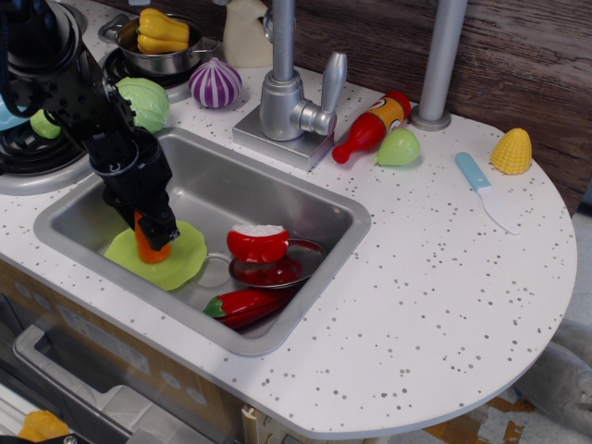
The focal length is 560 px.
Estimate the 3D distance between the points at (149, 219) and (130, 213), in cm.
5.7
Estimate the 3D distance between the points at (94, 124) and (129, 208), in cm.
12.0
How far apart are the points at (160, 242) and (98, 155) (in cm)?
11.4
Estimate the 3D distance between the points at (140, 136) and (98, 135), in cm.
5.0
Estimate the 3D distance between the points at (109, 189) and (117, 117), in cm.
9.9
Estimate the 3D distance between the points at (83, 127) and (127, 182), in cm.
5.7
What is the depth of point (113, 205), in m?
0.518
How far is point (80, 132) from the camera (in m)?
0.420
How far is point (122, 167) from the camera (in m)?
0.442
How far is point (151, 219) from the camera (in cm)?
48.5
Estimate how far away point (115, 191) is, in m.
0.483
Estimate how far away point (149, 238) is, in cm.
49.8
